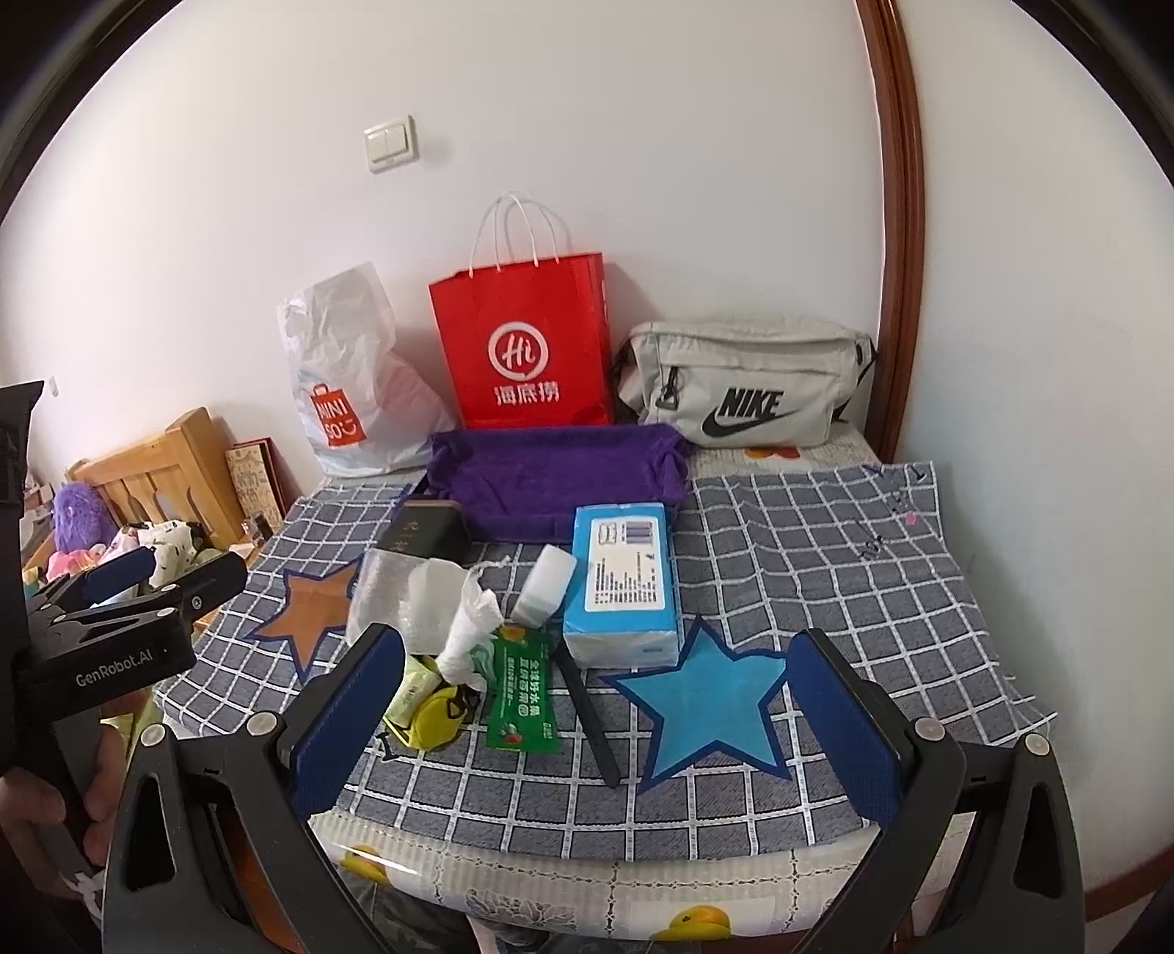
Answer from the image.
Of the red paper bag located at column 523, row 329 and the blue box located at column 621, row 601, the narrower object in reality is the blue box.
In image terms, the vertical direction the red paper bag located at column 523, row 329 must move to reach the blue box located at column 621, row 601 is down.
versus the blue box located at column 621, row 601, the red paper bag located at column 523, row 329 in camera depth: farther
